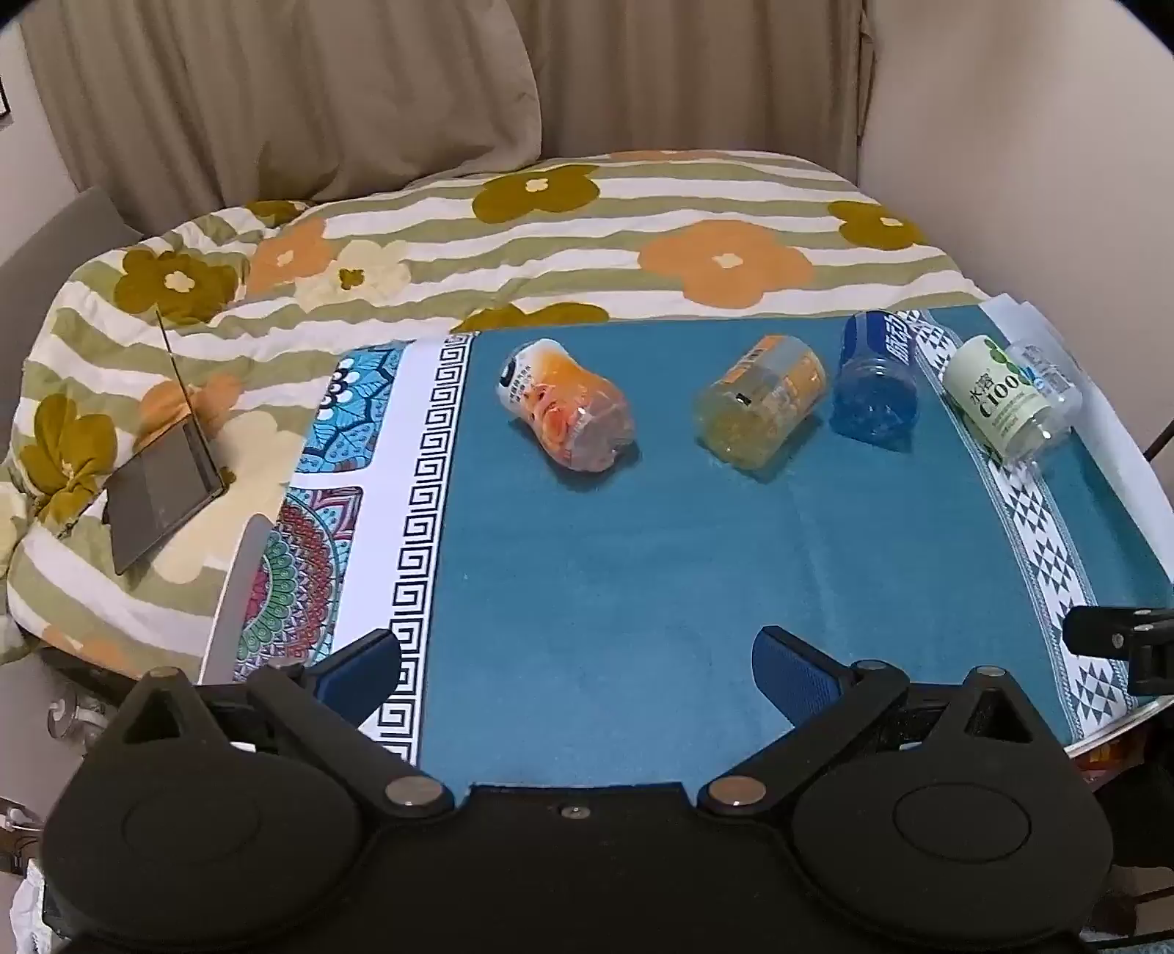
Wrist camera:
Input: In the real world, how wide is the orange cup at [569, 410] in cm?
Output: Approx. 5.4 cm
Input: Work out whether the orange cup at [569, 410] or the open laptop is the more distant one.
Output: The open laptop
Input: checking depth order, the flowered striped quilt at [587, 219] or the yellow cup at [763, 400] nearer the camera?
Output: The yellow cup
Input: How long is the orange cup at [569, 410] please in cm?
Output: Approx. 9.5 cm
Input: From where this photo was taken, how far away is the blue cup at [877, 378] in cm?
Output: Approx. 31.4 cm
Input: So how far away from us is the green-label cup at [1006, 400] in this picture in cm?
Output: Approx. 30.1 cm
